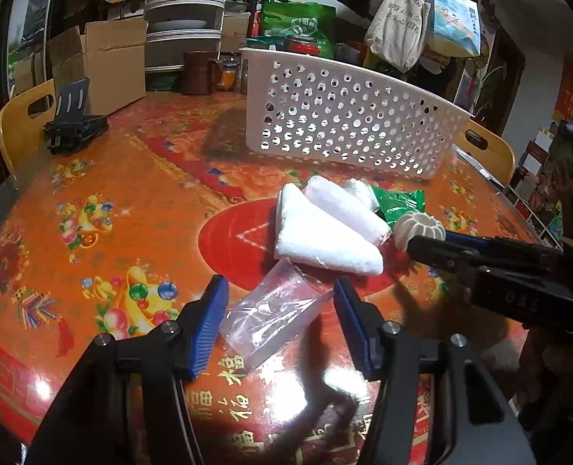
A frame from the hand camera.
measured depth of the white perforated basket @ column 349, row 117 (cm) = 22.4
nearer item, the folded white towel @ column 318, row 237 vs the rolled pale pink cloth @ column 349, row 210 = folded white towel
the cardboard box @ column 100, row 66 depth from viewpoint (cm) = 24.9
